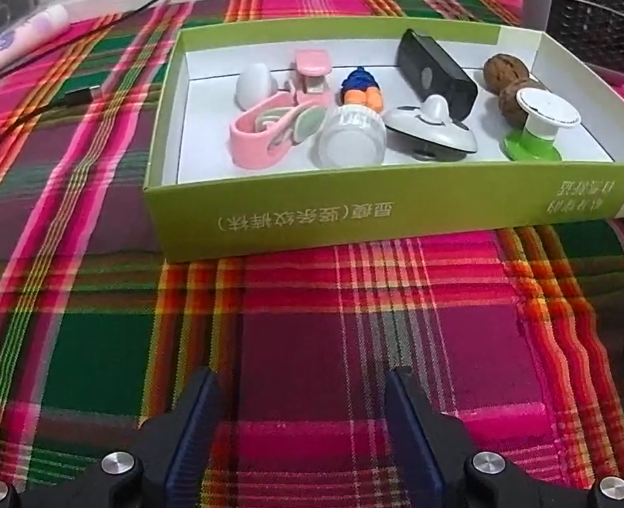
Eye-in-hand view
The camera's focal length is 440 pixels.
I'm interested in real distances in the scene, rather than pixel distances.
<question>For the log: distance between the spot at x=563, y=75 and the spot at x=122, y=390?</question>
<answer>Around 12 inches, point to point.</answer>
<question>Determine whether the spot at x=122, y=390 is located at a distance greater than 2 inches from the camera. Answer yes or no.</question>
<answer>yes</answer>
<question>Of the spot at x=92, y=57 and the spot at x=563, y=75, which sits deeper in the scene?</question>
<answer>The spot at x=92, y=57, it's more distant.</answer>
